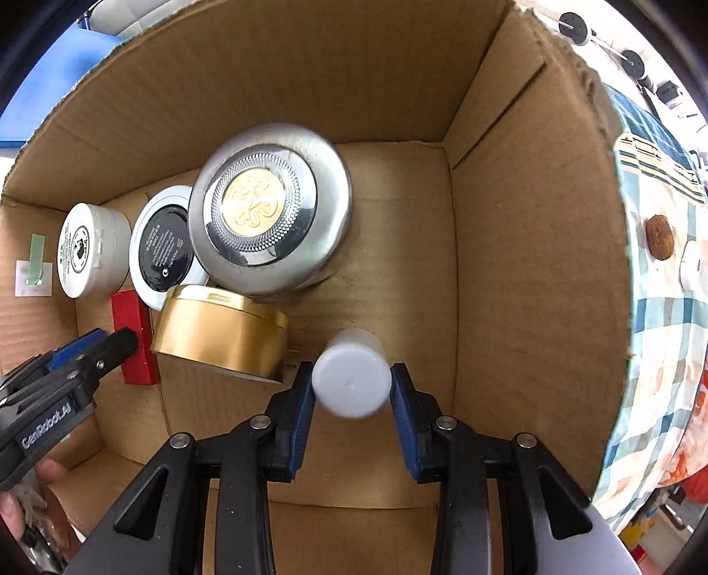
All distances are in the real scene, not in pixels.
Prompt: Say how far the spot at pixel (246, 206) is from the spot at pixel (163, 133).
Response: 8.5 cm

Prompt: What distance is the spot at pixel (468, 420) from the camera at?
Response: 12.0 cm

Prompt: I'm wondering how far the spot at pixel (263, 282) is from the spot at pixel (278, 496).
Response: 16.3 cm

Prompt: distance from the spot at pixel (482, 154) to the spot at pixel (468, 420)?
Response: 12.6 cm

